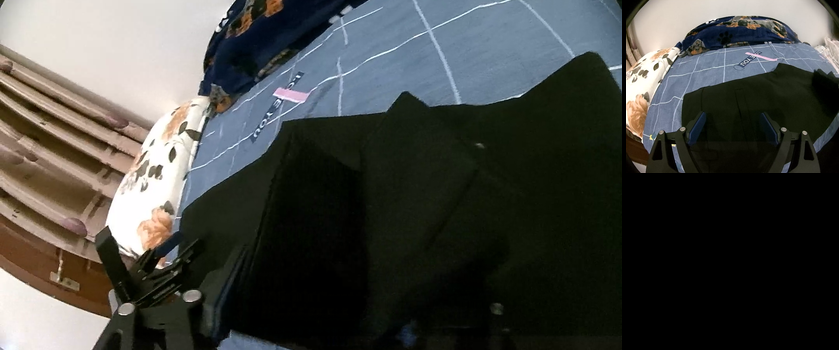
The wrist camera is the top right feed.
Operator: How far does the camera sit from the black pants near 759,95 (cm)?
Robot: 15.2
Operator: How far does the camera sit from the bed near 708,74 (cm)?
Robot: 25.8
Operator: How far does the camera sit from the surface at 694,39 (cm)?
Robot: 37.0
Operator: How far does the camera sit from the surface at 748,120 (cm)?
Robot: 12.2
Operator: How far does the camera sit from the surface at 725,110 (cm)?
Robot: 13.5
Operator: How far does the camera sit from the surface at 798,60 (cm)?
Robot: 26.5
